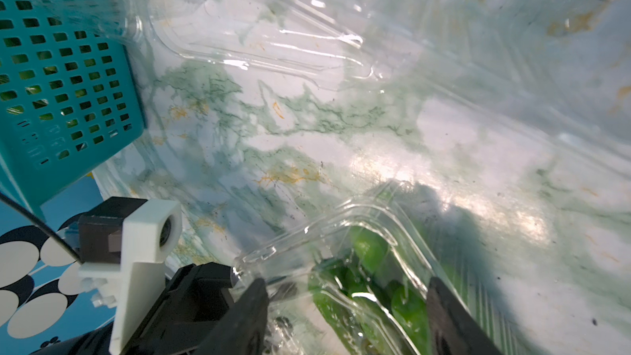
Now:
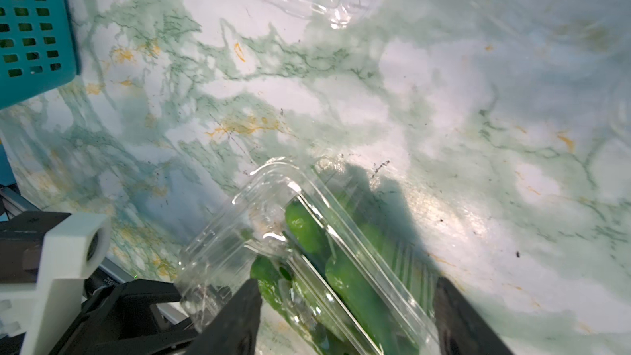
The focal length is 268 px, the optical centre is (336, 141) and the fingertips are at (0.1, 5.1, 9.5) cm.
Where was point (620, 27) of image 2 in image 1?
out of view
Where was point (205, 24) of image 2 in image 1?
[245, 86]
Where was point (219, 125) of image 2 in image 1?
[265, 174]
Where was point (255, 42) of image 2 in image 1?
[292, 101]
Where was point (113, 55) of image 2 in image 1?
[171, 112]
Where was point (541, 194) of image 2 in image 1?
[621, 261]
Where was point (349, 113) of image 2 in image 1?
[389, 167]
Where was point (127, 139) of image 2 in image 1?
[188, 182]
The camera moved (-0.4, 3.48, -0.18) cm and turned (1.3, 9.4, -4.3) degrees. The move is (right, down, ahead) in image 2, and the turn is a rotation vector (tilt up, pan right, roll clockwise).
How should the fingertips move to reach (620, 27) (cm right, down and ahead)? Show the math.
Match in image 1: out of view, so can't triangulate
Depth ~ 10.5 cm
Right of the camera ~ 11.2 cm
Down from the camera ~ -4.2 cm
From the fingertips = (right, down, depth) - fingertips = (11.2, -4.2, 10.5) - (0.1, 5.1, 9.5) = (11.1, -9.3, 1.0) cm
Between the fingers? no
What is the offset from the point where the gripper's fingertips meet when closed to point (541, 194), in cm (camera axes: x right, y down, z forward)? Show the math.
Match in image 1: (621, 261)
Lens distortion: small
Without the rotation = (621, 261) rotated by (-1.3, -9.4, 4.3) degrees = (535, 268)
Disparity in y = 268 - 194 = 74 px
Pixels from centre = 268 - 141 = 127 px
Depth = (focal length * move down - pixels from centre * move ahead) / disparity = (268 * 3.48 - 127 * (-0.18)) / 74 = (932.64 - (-22.86)) / 74 = 955.5 / 74 = 12.9 cm
Right of the camera ~ 9.9 cm
Down from the camera ~ 2.4 cm
From the fingertips = (right, down, depth) - fingertips = (9.9, 2.4, 12.9) - (0.1, 5.1, 9.5) = (9.8, -2.7, 3.4) cm
Between the fingers? no
